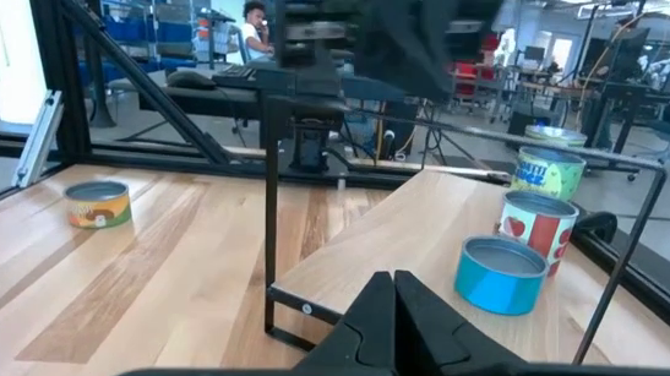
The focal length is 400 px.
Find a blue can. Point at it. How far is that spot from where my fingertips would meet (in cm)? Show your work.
Where the fingertips would meet: at (388, 289), depth ≈ 10.9 cm
Blue can: at (500, 274), depth ≈ 27.9 cm
Ahead = object depth - fingertip depth = 27.9 - 10.9 = 17.0 cm
Right of the fingertips ≈ 9.5 cm
Down from the fingertips ≈ 1.9 cm
Distance = sqrt(ahead^2 + right^2 + down^2) = sqrt(17.0^2 + 9.5^2 + 1.9^2) = 19.6 cm
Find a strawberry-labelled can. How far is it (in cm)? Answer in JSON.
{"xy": [535, 225], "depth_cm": 33.2}
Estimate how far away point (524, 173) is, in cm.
40.8
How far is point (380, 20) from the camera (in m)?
0.28
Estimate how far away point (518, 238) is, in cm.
34.1
